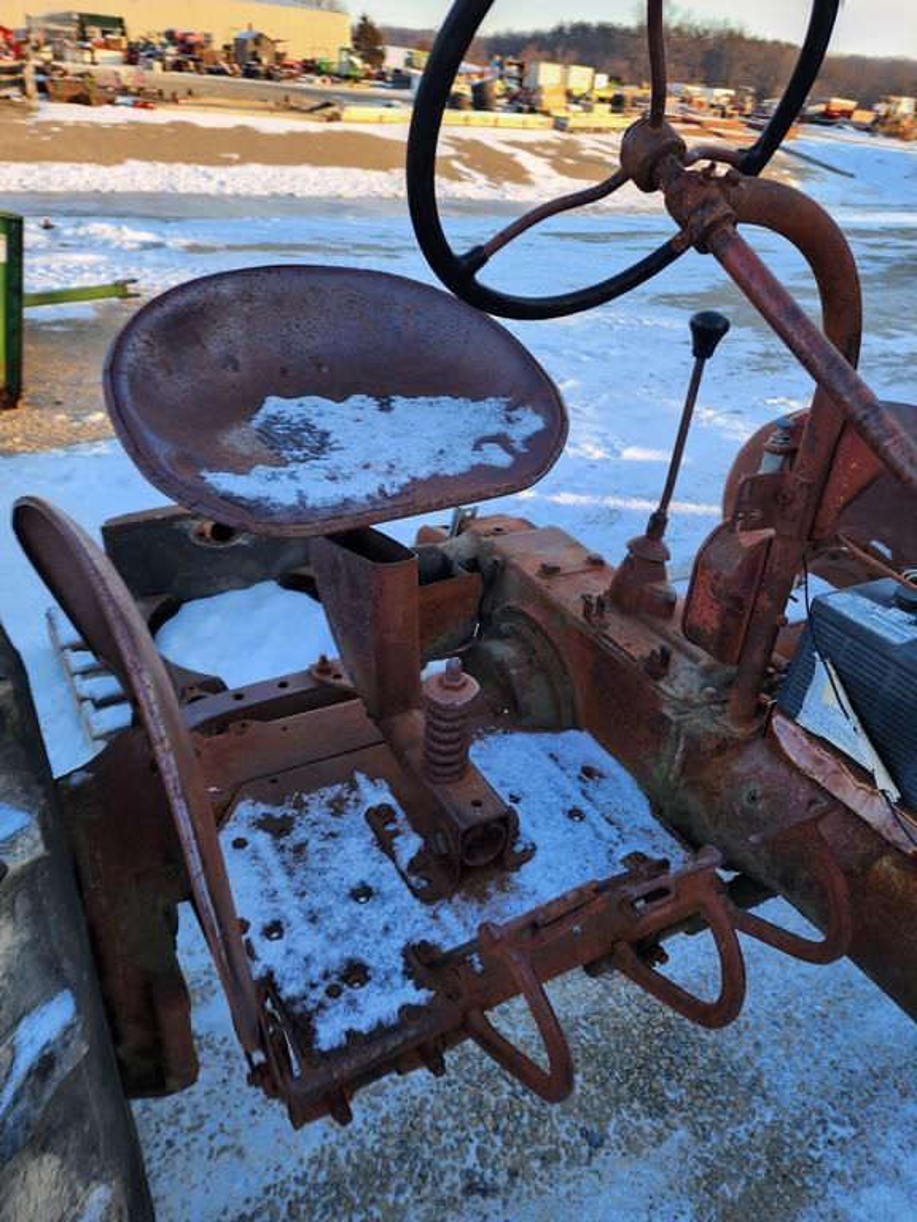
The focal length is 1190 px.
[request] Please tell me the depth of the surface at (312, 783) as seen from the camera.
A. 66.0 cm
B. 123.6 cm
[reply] B
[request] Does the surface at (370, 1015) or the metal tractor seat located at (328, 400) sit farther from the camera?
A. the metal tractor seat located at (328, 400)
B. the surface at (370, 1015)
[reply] A
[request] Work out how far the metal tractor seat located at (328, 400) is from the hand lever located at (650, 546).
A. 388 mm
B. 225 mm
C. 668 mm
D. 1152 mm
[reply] A
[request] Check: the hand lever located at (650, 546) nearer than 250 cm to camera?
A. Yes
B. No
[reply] A
